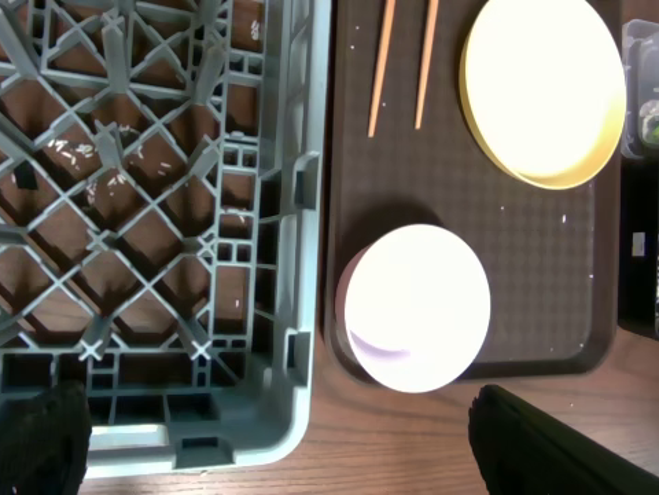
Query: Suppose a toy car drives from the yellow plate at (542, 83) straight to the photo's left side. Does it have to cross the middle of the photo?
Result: yes
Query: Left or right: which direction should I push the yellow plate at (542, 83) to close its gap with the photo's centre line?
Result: left
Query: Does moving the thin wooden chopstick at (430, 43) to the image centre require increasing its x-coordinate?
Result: no
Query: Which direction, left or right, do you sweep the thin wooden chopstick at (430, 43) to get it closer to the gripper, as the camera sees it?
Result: left
